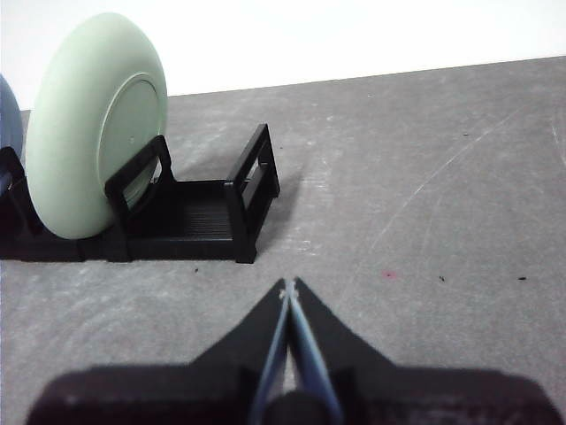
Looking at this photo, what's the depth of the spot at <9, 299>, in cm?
~34.3 cm

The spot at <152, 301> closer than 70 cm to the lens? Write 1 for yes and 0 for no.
1

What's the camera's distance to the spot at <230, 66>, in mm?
~778 mm

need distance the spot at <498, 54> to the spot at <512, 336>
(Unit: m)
~0.609 m

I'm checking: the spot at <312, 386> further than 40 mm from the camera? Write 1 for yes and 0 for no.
1

